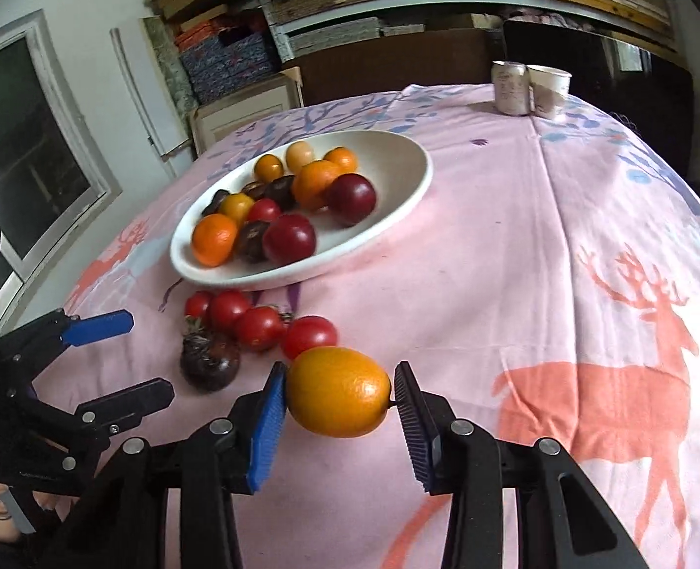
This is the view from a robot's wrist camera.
In camera coordinates, the tabletop seen at (514, 253) has a depth of 7.5 inches.
In camera coordinates, the orange fruit seen at (339, 391) has a depth of 3.9 inches.
In camera coordinates, the spot at (338, 465) has a depth of 4.9 inches.
In camera coordinates, the spot at (285, 65) has a depth of 42.7 inches.
In camera coordinates, the spot at (496, 216) has a depth of 8.8 inches.
In camera coordinates, the spot at (107, 451) has a depth of 5.6 inches.
The vector from the tabletop seen at (514, 253) to the orange fruit seen at (339, 391) has a length of 6.3 inches.
